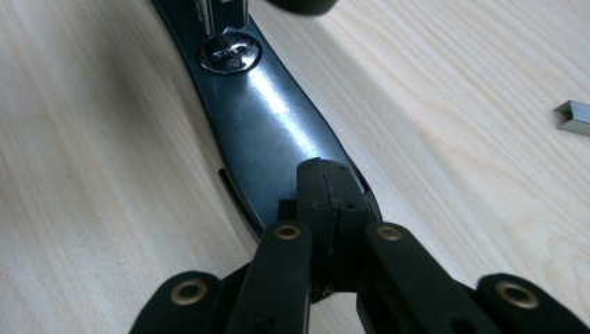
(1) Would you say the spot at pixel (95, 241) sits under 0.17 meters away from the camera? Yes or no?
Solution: yes
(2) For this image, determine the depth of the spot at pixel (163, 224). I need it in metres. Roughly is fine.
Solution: 0.12 meters
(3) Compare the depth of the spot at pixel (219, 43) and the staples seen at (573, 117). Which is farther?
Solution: the staples seen at (573, 117)
